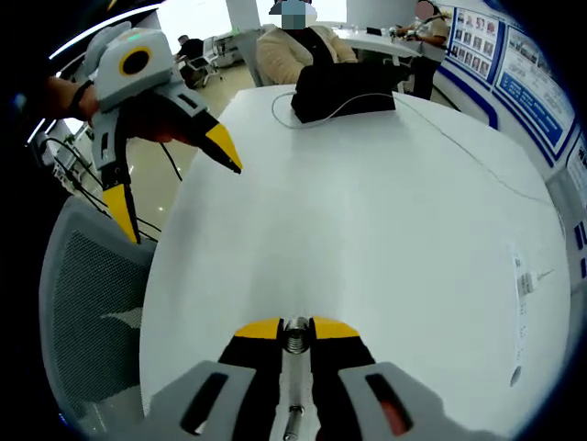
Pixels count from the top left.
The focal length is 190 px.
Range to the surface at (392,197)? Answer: Estimated at 23.2 cm.
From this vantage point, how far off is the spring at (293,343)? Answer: It's about 9.2 cm away.
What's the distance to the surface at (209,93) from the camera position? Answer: Roughly 224.7 cm from the viewpoint.
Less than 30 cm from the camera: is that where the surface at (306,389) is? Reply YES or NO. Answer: YES
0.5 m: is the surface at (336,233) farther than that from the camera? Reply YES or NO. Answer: NO
